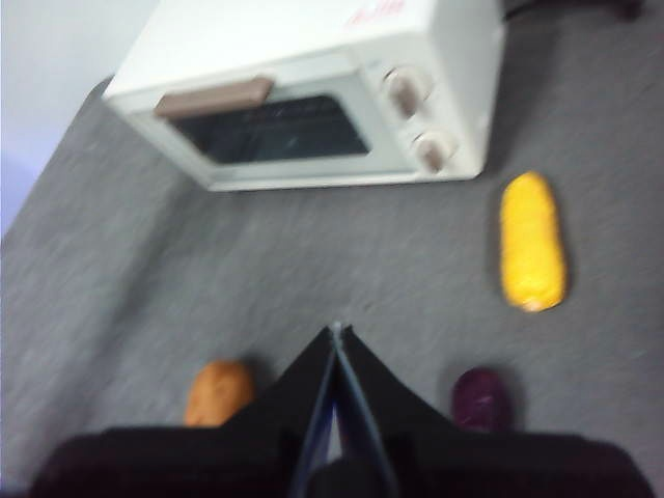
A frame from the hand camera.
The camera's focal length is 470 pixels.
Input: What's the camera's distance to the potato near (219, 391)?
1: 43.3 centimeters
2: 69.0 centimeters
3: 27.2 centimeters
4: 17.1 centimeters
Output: 1
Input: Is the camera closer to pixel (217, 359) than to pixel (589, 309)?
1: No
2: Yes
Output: 1
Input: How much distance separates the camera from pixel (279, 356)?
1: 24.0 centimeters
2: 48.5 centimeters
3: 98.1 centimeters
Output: 2
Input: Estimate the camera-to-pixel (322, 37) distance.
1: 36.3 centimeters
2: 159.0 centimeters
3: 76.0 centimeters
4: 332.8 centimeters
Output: 1
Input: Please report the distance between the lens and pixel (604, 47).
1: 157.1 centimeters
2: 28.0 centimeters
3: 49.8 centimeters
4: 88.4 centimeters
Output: 3
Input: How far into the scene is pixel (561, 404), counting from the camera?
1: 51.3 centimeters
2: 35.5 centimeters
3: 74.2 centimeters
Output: 2
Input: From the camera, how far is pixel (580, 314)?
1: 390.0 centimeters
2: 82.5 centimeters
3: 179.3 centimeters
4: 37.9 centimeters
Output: 4
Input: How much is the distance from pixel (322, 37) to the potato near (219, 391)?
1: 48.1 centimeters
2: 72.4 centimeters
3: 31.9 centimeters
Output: 3
